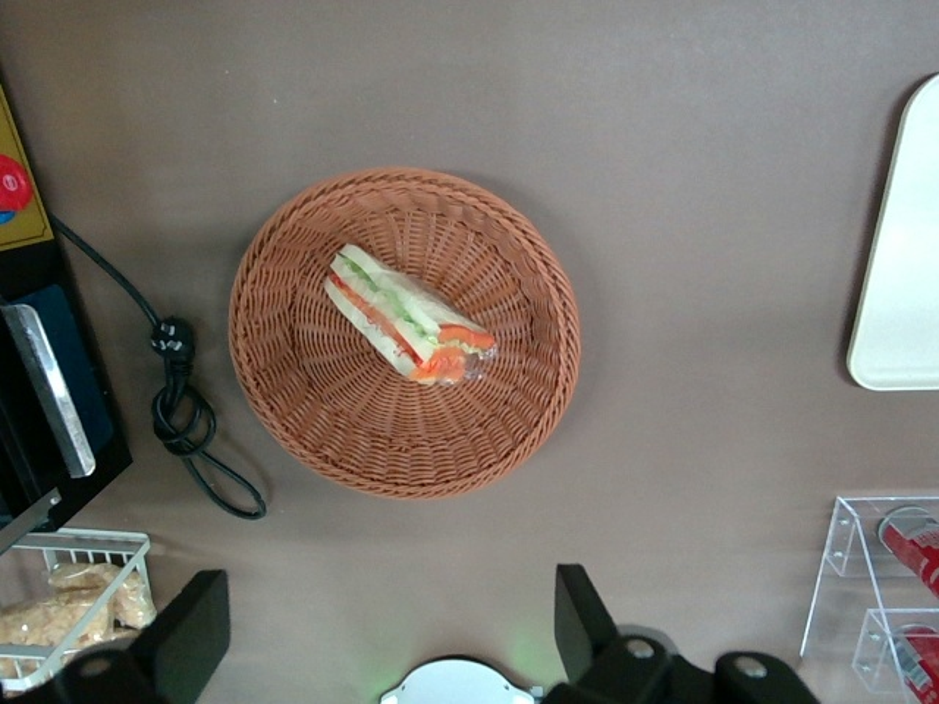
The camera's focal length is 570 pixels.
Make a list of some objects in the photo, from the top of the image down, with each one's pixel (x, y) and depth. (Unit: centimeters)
- white plastic tray: [895, 341], 50.8 cm
- wrapped sandwich: [427, 342], 39.6 cm
- brown wicker basket: [307, 374], 53.3 cm
- bread in plastic bag: [132, 605], 61.3 cm
- bread in plastic bag: [46, 622], 57.0 cm
- clear acrylic rack: [853, 650], 64.7 cm
- white plastic basket: [34, 665], 50.8 cm

